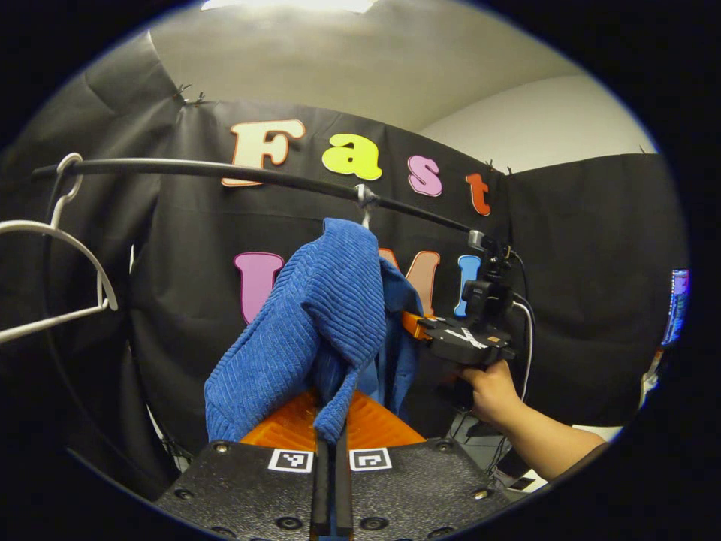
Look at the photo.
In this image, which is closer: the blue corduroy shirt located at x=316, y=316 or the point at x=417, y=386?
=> The blue corduroy shirt located at x=316, y=316
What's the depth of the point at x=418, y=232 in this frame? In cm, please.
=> 86.6 centimeters
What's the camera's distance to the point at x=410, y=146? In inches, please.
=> 35.3 inches
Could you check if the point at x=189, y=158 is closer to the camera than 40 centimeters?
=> No
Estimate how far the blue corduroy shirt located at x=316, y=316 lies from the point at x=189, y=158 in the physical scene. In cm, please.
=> 77.2 centimeters
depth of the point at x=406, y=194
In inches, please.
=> 34.1 inches
